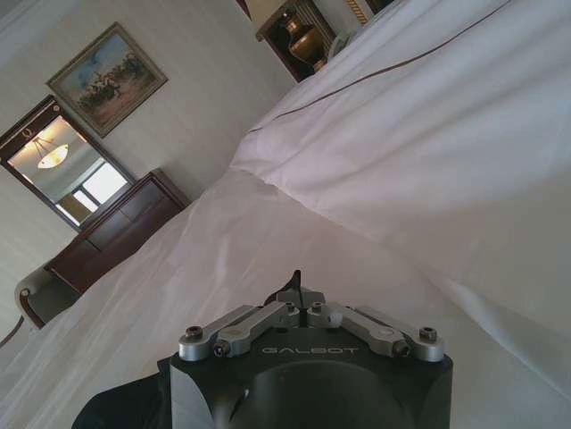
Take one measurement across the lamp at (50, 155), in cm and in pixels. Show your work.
Real span ≈ 22.8 cm
Edges: (50, 140), (50, 167)
Span in pixels = 167 - 140 = 27 px
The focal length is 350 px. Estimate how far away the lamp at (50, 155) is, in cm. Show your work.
Depth = focal length * real span / span in pixels = 350 * 22.8 / 27 = 295.6 cm
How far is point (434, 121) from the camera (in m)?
0.221
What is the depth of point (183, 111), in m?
3.182
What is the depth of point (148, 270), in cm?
83.5
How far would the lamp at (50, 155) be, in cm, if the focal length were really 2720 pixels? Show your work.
Depth = focal length * real span / span in pixels = 2720 * 22.8 / 27 = 2296.9 cm
